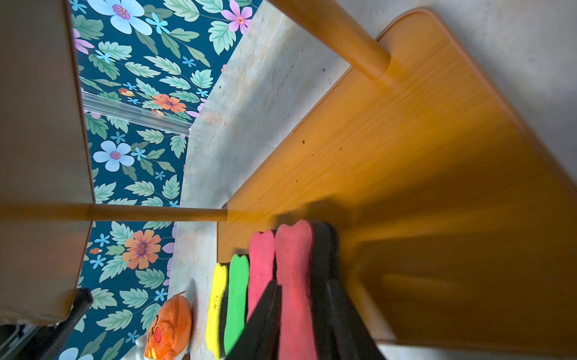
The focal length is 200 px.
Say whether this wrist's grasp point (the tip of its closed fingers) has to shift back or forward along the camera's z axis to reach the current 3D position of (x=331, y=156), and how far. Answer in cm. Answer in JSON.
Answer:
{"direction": "forward", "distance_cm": 4.2}

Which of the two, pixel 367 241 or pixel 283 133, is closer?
pixel 367 241

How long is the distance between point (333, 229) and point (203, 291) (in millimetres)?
301

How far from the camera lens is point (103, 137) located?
614 millimetres

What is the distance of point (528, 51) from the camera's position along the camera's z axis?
7.5 centimetres

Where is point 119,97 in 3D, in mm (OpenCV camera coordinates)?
(-531, -215, 599)

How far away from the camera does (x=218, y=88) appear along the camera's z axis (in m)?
0.45

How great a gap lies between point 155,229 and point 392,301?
2.483ft

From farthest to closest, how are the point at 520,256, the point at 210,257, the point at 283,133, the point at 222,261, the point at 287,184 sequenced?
the point at 210,257 > the point at 222,261 > the point at 283,133 > the point at 287,184 > the point at 520,256

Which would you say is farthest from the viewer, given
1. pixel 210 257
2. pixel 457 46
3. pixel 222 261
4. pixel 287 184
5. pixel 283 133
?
pixel 210 257

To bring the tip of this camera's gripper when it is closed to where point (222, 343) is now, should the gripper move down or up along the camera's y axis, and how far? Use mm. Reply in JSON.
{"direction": "down", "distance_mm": 83}

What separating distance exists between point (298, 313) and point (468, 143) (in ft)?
0.33

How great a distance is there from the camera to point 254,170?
0.24 m

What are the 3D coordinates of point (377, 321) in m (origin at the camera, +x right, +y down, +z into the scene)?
(0.038, 0.065, 0.096)

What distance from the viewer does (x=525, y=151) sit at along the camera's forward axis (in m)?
0.07

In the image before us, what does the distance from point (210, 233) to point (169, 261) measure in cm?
45.1

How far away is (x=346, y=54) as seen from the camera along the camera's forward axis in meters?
0.10

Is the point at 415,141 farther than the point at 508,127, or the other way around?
the point at 415,141

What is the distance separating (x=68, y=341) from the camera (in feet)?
1.64

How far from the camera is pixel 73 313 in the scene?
0.18 metres

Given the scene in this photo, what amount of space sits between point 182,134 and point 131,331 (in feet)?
1.91

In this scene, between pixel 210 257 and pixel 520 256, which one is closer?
pixel 520 256

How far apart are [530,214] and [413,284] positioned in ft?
0.15

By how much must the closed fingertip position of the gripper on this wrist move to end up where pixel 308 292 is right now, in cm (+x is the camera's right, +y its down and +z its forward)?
(0.5, 0.5, 0.7)

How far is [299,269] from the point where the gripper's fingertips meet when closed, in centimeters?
1.1

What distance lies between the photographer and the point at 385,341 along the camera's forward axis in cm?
9.3

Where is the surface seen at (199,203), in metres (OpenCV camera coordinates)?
(-0.209, 0.056, 0.429)
